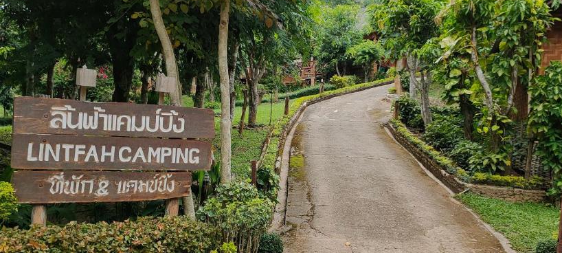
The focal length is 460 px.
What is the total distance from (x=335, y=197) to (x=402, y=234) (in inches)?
89.7

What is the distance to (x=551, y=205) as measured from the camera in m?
10.7

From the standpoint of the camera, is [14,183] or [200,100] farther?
[200,100]

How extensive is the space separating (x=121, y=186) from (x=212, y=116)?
4.64 ft

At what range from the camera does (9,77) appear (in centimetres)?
1254

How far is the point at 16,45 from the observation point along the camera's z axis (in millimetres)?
18288

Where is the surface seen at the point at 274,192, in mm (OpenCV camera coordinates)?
(-124, 1218, 8561)

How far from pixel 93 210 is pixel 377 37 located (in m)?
35.5

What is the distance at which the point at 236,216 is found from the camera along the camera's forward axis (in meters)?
5.75

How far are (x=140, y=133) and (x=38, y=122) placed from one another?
3.54ft

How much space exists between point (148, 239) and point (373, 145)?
1198 cm

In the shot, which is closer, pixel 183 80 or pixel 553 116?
pixel 553 116

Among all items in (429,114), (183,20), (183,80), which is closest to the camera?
(183,20)

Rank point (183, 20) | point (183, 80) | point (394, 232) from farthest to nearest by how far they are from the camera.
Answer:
point (183, 80)
point (394, 232)
point (183, 20)

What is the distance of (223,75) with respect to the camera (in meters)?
6.43

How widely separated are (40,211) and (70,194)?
1.14ft

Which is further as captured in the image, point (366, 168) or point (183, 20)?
point (366, 168)

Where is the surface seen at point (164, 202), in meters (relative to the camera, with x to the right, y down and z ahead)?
(-1.58, 1.03, 6.20)

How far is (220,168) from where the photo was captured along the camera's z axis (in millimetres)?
6655

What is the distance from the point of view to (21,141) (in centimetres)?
470

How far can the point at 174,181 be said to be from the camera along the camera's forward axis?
5.61m

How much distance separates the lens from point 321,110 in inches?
950

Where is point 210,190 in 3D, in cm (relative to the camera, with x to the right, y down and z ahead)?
(-110, 100, 713)
